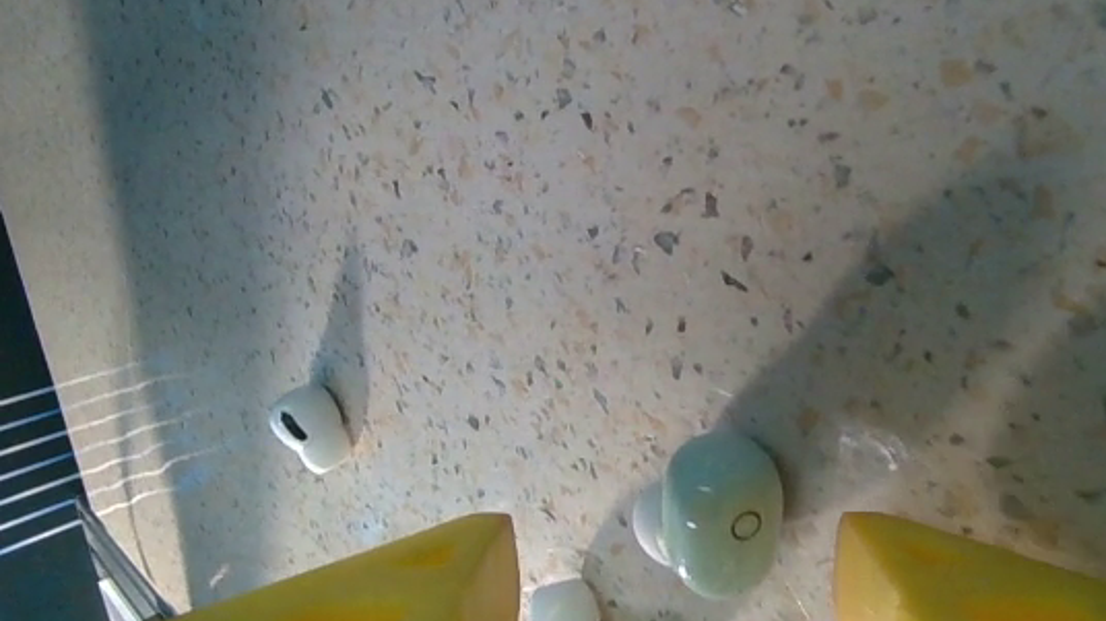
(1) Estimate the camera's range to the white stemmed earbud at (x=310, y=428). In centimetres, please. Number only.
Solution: 19.6
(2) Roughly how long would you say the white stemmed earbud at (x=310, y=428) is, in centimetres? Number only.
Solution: 2.2
